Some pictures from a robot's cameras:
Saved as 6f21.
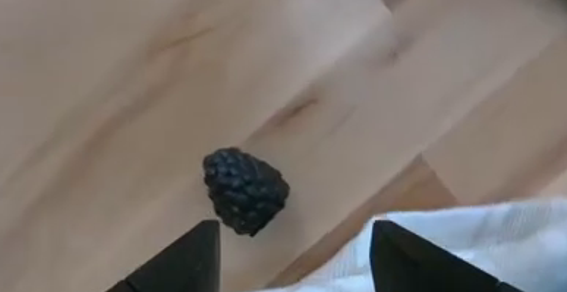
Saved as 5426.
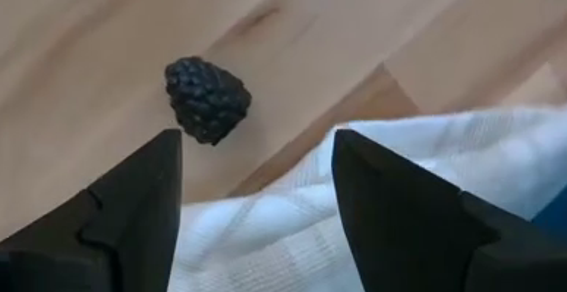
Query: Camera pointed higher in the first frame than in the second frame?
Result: yes
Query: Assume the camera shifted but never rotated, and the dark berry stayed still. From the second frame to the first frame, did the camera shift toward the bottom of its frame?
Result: no
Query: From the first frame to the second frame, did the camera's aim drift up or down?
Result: down
